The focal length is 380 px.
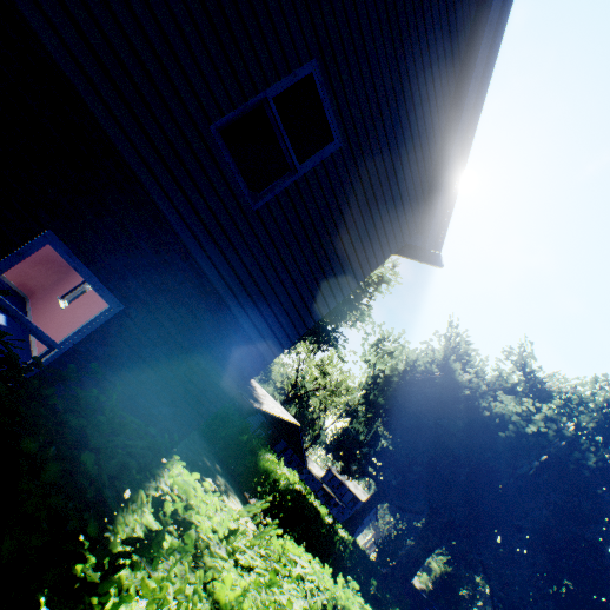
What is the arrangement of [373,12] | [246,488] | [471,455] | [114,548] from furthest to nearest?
[471,455] > [246,488] > [373,12] > [114,548]

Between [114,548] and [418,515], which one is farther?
[418,515]

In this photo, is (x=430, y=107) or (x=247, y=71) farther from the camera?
(x=430, y=107)

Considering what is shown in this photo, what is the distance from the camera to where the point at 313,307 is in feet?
19.4

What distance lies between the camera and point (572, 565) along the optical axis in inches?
929

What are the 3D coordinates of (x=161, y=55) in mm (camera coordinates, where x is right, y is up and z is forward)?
(-1364, 2354, 3782)

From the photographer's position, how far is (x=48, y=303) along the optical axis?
11.1m

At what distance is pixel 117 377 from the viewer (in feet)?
14.6

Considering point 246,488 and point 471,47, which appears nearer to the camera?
point 471,47

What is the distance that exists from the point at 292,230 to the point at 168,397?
2.80m

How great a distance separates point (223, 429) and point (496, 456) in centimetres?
1962

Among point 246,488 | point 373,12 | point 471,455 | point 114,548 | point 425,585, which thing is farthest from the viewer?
point 425,585

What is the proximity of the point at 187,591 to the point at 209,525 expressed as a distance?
65cm

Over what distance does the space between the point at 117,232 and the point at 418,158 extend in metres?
4.65

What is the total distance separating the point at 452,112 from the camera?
622cm

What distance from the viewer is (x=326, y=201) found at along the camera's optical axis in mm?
5432

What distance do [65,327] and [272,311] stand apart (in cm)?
667

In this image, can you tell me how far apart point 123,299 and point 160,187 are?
1290 millimetres

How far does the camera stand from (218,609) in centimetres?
190

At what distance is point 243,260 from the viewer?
4948mm

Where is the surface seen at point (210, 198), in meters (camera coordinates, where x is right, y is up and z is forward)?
(-1.10, 1.21, 4.45)

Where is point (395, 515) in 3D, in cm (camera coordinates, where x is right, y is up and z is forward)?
(1617, -3791, 6507)

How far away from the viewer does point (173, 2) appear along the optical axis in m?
3.72
